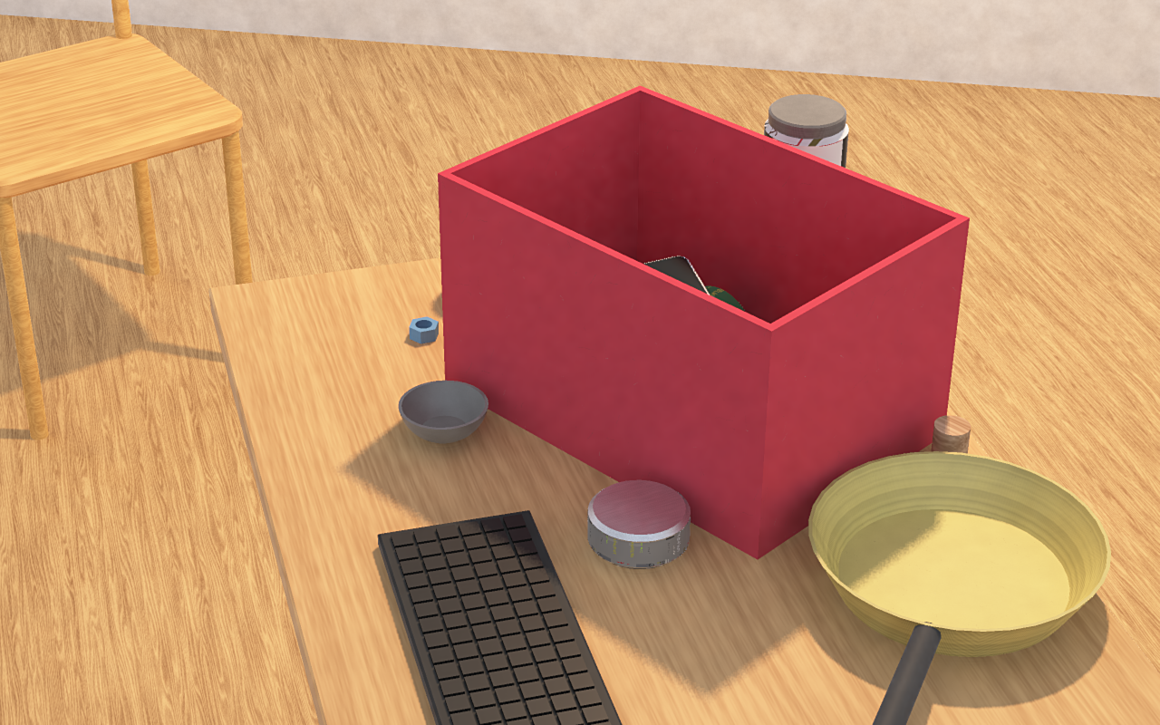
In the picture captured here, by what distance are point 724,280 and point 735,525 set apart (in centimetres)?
34.5

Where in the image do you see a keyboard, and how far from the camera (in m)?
[493, 625], 1.629 m

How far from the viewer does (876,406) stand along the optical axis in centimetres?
177.3

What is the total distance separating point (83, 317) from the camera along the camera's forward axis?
3659 mm

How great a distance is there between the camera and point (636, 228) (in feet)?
6.76

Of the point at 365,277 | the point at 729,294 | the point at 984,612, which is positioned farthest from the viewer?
the point at 365,277

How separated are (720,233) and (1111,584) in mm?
1309

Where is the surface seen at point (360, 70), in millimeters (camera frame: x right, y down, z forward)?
(-478, -636, 4555)

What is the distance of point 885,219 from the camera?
182.4cm

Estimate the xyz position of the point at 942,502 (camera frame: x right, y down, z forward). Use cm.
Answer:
(30.8, 11.9, 177.9)

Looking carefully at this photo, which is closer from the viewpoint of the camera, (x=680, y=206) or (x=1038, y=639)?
(x=1038, y=639)

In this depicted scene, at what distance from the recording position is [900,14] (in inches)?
175.25

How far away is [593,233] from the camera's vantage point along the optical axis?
2.01 m

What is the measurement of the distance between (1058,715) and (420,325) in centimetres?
75.1

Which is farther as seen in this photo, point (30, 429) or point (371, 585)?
point (30, 429)

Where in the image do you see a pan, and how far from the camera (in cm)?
(955, 557), 172.2 cm

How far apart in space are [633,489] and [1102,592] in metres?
1.47

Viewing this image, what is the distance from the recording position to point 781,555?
173.0cm

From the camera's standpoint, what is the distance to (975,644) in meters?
1.60
